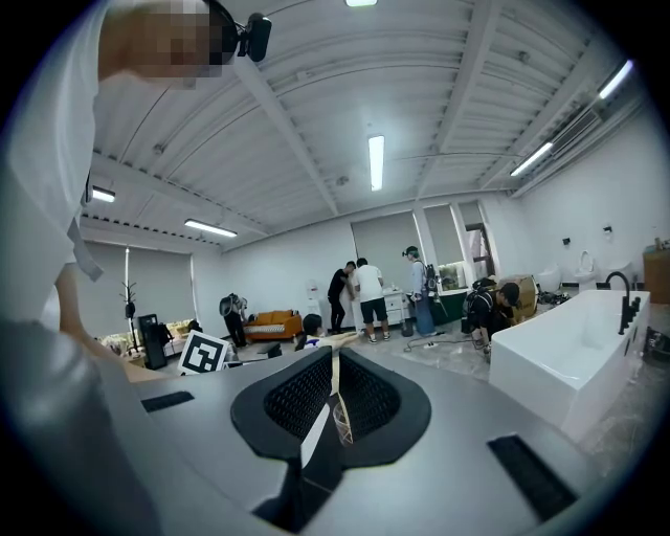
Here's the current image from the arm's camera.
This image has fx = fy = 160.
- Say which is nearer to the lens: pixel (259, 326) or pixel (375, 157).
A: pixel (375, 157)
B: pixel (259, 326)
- A
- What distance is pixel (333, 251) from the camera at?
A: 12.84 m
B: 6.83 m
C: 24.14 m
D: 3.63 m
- D
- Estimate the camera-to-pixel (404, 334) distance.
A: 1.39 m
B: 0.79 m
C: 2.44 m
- C
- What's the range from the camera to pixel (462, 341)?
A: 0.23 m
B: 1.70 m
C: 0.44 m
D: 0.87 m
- B
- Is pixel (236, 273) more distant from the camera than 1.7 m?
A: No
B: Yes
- B
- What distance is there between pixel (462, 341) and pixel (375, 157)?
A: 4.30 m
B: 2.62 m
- B
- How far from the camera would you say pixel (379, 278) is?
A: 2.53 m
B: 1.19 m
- A
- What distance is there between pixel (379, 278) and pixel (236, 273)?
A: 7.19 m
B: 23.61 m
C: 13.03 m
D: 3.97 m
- D
